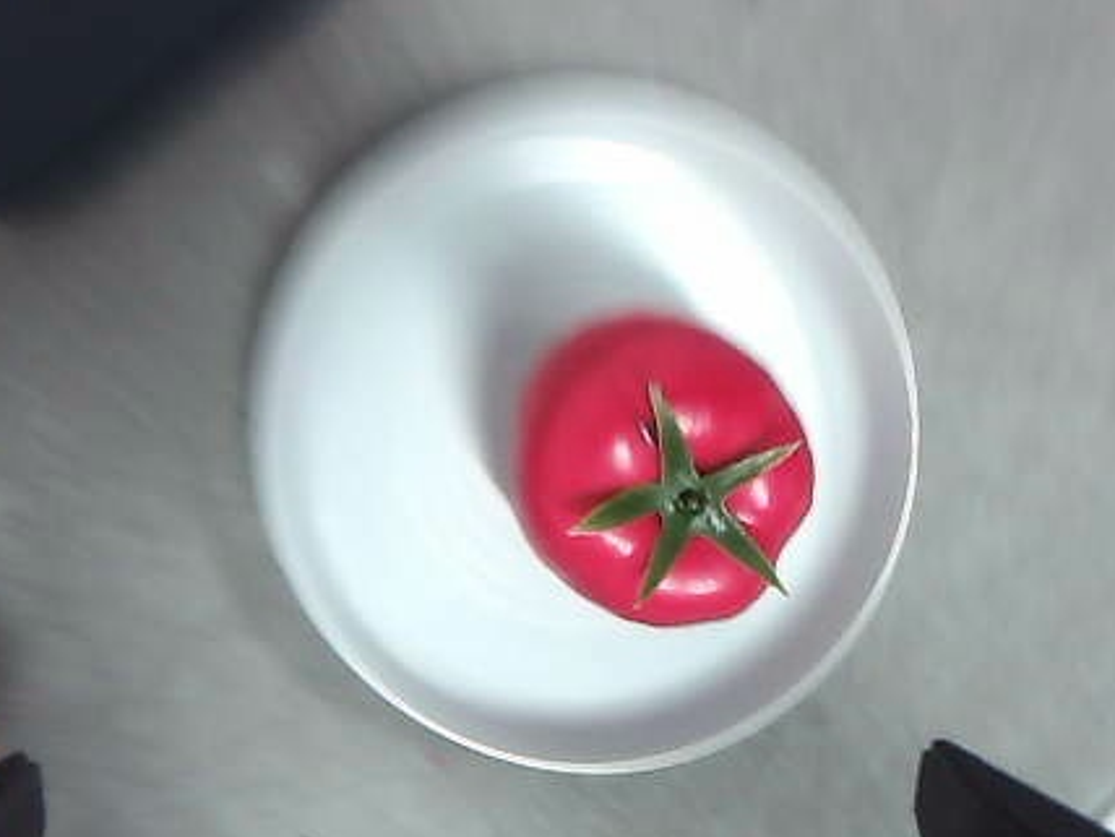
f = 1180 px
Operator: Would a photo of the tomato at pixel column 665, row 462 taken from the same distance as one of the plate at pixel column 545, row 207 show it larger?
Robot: no
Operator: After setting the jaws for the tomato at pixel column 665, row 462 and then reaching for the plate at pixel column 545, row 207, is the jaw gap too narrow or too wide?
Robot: too narrow
